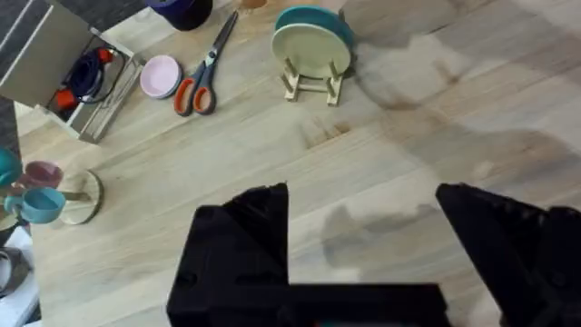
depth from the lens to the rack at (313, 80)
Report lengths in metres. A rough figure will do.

Estimated at 0.53 metres.

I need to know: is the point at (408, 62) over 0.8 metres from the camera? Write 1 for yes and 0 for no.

0

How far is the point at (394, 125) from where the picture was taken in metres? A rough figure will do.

It's roughly 0.48 metres from the lens.

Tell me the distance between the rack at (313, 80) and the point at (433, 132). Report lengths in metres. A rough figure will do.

Roughly 0.20 metres.

